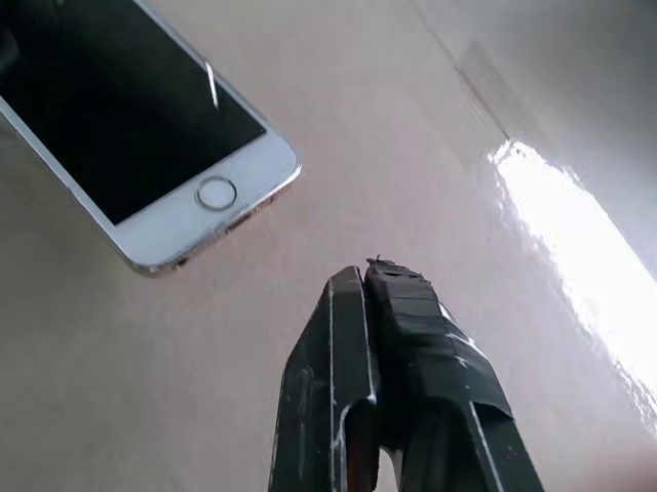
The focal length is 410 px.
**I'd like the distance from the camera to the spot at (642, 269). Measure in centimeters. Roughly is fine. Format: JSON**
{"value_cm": 19}

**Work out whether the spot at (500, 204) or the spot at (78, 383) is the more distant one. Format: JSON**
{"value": "spot at (500, 204)"}

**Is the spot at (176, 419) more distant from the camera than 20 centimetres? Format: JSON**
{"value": false}

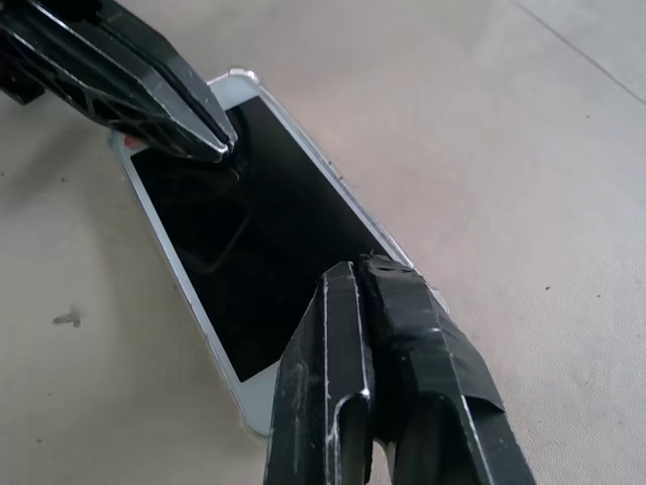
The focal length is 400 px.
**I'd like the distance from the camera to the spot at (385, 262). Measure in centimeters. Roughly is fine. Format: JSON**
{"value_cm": 9}

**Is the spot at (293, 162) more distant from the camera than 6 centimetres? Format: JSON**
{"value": true}

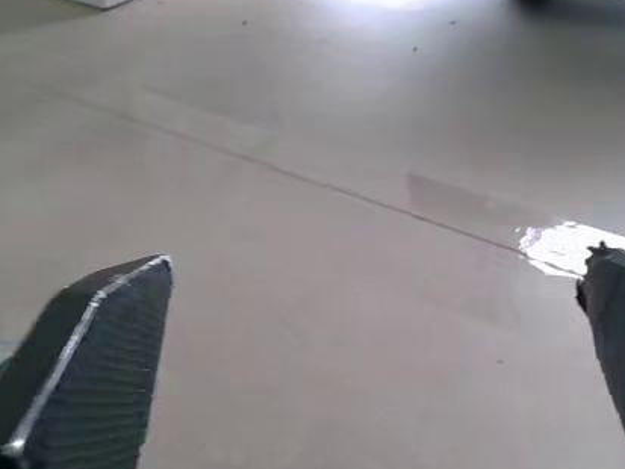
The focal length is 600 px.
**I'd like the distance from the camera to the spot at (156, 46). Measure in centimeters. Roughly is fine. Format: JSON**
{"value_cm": 33}

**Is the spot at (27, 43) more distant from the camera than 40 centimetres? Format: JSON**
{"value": false}

